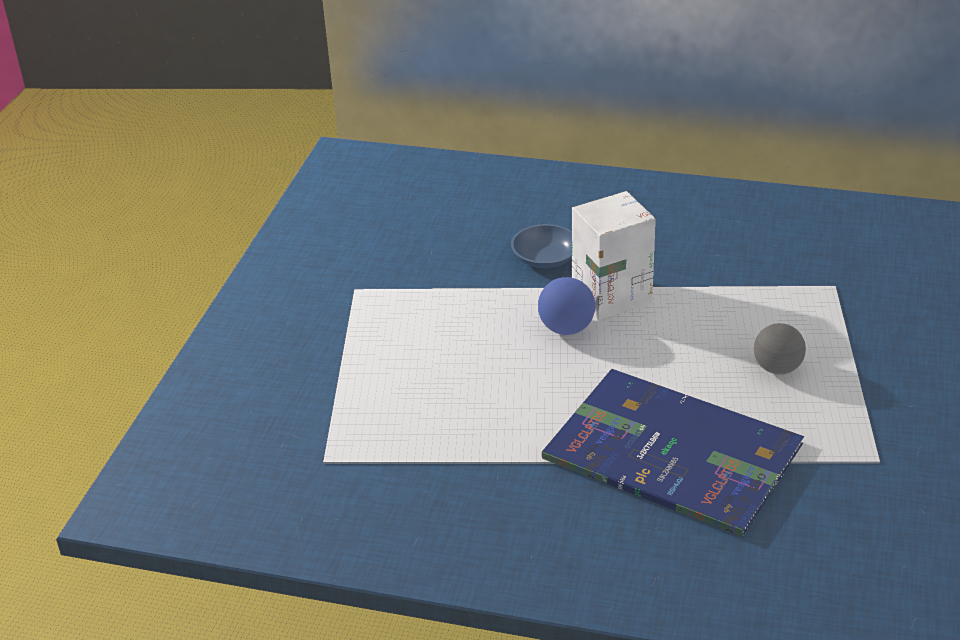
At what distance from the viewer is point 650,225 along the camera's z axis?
1677 mm

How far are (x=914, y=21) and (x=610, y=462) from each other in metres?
0.752

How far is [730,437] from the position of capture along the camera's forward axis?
1545mm

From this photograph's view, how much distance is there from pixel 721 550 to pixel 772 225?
0.574 meters

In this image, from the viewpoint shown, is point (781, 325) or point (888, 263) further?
point (888, 263)

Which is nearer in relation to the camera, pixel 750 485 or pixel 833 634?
pixel 833 634

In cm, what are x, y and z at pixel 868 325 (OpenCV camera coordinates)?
(45.0, 0.6, 170.5)

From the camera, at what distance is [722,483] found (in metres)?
1.491

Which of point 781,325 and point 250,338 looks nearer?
point 781,325

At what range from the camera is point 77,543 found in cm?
148.1

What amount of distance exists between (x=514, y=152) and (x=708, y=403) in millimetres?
670

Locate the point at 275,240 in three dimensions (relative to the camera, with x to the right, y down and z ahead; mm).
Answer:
(-263, -102, 1891)

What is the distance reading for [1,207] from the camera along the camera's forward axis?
147.09 inches

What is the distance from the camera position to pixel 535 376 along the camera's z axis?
5.418 feet

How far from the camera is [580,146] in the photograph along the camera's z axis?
2.101 metres

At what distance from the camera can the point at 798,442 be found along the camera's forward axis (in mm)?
1535

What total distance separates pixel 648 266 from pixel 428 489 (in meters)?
0.394

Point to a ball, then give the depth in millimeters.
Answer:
[566, 306], 1664 millimeters

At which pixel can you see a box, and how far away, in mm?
[614, 253], 1677 mm
